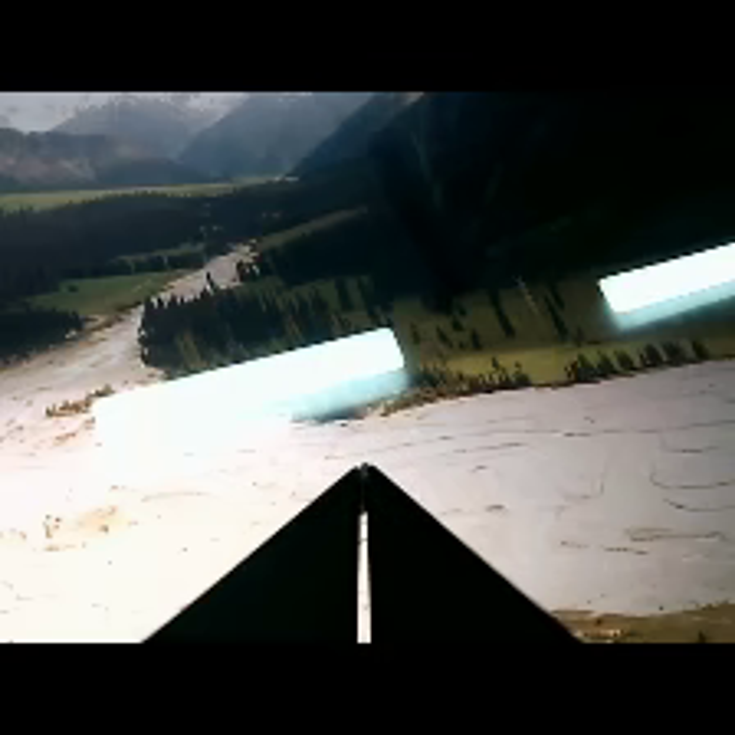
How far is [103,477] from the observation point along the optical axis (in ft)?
1.71

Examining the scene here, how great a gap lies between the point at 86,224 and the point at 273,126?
0.648ft

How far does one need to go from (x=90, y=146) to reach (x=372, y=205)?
24.0cm

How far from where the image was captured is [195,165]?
2.245 feet

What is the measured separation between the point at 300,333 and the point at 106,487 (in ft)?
0.62

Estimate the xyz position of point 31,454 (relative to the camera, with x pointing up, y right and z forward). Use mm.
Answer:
(-49, -205, 518)

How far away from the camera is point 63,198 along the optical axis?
2.070 feet

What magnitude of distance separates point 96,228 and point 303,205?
6.85 inches

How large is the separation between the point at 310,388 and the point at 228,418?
2.58 inches

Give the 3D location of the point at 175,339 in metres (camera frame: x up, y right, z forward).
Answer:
(0.030, -0.125, 0.590)

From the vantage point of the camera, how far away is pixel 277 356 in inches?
23.50

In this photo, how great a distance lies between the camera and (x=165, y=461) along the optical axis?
536 millimetres

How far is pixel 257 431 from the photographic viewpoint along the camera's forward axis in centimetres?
56.0

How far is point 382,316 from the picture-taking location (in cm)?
62.6

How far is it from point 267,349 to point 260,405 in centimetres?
5.2

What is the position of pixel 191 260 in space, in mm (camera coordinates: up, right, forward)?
(96, -121, 634)

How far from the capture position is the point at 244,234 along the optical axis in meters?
0.66

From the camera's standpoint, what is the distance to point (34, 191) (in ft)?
2.05
